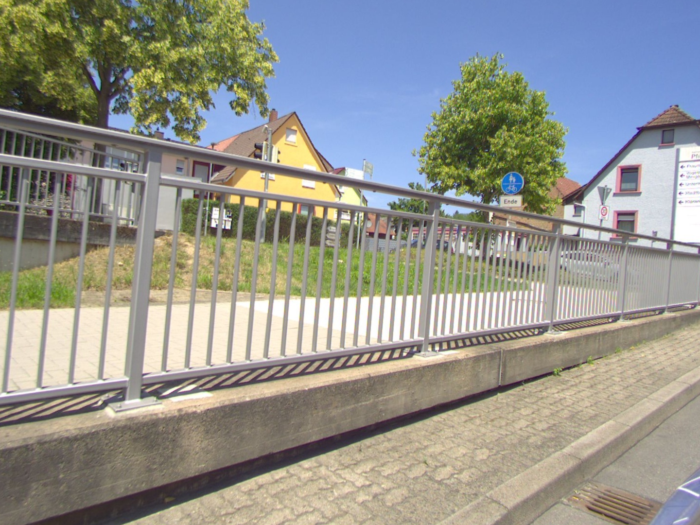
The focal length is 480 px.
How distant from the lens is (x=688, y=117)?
1184 inches

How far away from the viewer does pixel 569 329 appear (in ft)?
19.7

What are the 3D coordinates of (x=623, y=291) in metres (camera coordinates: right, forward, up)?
(4.00, 7.52, -0.40)

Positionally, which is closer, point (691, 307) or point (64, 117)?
point (64, 117)

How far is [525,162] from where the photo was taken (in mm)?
17328

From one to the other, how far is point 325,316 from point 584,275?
130 inches

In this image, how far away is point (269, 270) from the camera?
8880 millimetres

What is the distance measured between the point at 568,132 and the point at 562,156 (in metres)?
1.58

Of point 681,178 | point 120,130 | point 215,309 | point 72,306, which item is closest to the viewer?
point 120,130

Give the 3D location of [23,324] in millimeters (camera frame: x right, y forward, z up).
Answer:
(-3028, 4228, -556)

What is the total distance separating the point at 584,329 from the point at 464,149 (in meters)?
14.2

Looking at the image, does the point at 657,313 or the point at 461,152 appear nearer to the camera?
the point at 657,313

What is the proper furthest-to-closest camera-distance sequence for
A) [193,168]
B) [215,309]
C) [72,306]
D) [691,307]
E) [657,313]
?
[193,168], [691,307], [657,313], [215,309], [72,306]

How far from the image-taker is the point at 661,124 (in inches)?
1221

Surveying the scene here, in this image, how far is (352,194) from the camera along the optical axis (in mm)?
61720

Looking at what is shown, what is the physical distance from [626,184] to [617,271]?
29324mm

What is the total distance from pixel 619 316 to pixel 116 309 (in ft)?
23.1

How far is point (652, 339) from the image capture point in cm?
793

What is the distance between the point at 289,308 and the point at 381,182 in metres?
3.24

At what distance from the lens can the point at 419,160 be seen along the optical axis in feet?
61.1

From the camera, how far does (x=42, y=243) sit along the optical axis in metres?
6.70

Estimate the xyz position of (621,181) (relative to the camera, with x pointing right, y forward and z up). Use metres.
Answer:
(17.30, 32.66, 5.05)

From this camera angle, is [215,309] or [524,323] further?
[524,323]
